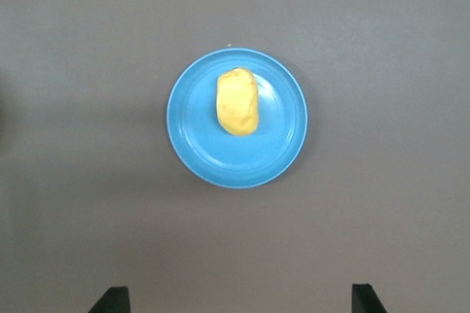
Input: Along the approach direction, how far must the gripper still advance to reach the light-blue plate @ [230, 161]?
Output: 15.5 inches.
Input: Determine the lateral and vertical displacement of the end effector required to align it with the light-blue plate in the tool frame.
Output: Left 1.5 inches, up 0.1 inches.
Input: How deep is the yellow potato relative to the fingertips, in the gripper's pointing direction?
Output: 13.4 inches.
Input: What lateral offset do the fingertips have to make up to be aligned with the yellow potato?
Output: Left 0.9 inches.
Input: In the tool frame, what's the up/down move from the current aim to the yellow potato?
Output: Up 4.3 inches.
